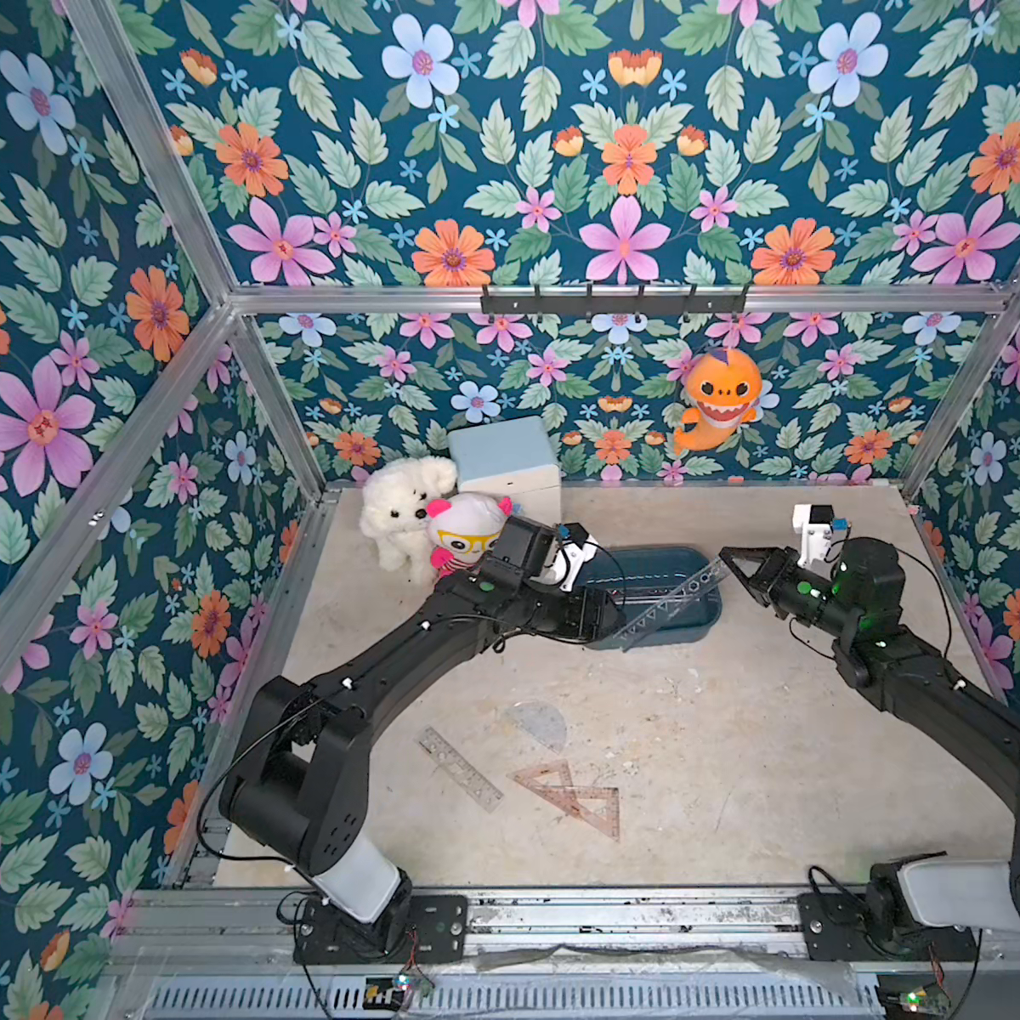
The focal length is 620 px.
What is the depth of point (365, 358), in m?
1.05
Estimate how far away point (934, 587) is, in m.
1.09
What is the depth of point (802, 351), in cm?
104.5
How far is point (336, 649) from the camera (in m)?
1.01
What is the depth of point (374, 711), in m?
0.48
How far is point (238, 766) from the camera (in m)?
0.47
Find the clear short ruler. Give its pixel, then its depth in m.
(484, 792), 0.860 m
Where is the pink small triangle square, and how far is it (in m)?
(599, 806), 0.848 m
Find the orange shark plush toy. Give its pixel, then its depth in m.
(724, 386), 0.985 m
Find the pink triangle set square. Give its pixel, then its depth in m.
(552, 780), 0.871 m
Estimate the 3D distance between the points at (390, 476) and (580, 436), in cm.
38.2
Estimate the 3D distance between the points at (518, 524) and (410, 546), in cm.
40.4
